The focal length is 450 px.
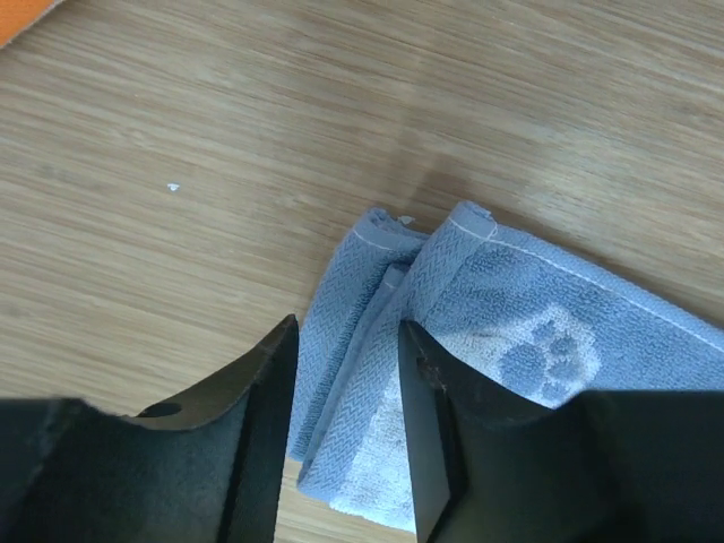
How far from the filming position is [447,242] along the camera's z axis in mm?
136

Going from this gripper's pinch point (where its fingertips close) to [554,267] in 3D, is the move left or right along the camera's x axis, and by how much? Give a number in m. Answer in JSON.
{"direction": "right", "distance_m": 0.064}

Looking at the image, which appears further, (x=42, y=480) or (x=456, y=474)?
(x=456, y=474)

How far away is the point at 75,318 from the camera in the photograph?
18.6 centimetres

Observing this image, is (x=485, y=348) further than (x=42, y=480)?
Yes

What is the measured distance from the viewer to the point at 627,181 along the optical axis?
0.139 meters

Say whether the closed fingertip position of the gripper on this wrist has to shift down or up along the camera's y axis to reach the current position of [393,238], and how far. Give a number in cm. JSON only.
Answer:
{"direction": "up", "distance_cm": 3.0}

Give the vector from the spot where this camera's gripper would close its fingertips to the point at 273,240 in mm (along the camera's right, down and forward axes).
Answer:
(-29, -30, 11)

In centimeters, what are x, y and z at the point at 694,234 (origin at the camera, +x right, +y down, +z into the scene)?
(10.9, -1.3, 14.4)

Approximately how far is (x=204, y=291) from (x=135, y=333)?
0.041 metres

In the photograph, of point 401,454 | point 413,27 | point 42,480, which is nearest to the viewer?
point 42,480

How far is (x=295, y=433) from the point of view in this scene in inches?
7.08

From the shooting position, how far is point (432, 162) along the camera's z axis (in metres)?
0.142

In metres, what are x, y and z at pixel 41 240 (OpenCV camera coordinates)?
(-0.124, -0.013, 0.170)

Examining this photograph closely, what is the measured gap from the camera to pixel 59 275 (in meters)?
0.176

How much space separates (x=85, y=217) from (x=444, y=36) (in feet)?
0.458

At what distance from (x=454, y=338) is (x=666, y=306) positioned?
7.1 cm

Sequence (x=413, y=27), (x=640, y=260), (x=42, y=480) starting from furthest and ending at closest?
(x=640, y=260) → (x=413, y=27) → (x=42, y=480)

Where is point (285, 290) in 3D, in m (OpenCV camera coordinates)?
(-0.029, 0.006, 0.169)

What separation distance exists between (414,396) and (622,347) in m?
0.086

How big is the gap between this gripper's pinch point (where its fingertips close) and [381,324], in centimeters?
1.0

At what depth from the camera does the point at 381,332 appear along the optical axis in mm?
151

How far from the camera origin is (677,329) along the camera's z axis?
146 millimetres

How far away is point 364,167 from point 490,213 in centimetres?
4.4

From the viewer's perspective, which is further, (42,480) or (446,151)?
(446,151)

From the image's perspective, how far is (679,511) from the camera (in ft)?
0.099

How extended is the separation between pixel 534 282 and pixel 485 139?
0.048m
